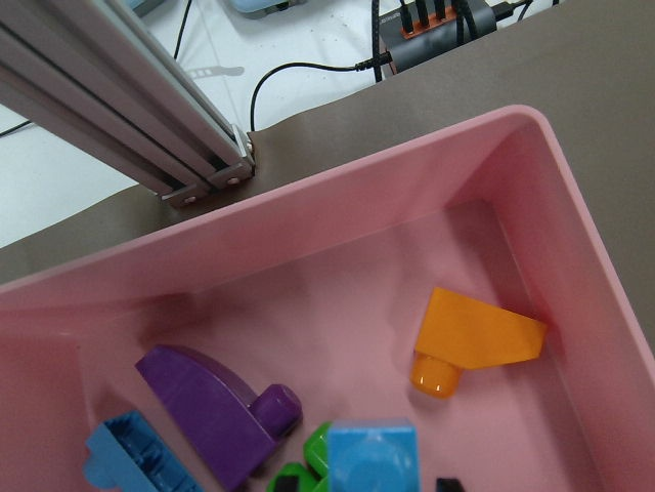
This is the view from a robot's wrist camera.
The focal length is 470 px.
How far off is the spot at (338,447) from whoever took this picture?

It's 138 mm away.

how far away is the spot at (64,302) from the camera in this shot

About 278 mm.

Am I right that the spot at (51,21) is closer to the camera than the spot at (384,313), or not? True or false?

true

Which one's nearer, the spot at (18,286) or the spot at (242,329)?

The spot at (18,286) is in front.

distance camera the spot at (285,243)

That's 288 mm.

Judging from the image, how far is the spot at (18,286) from the spot at (51,21)?

Estimated: 135 mm.

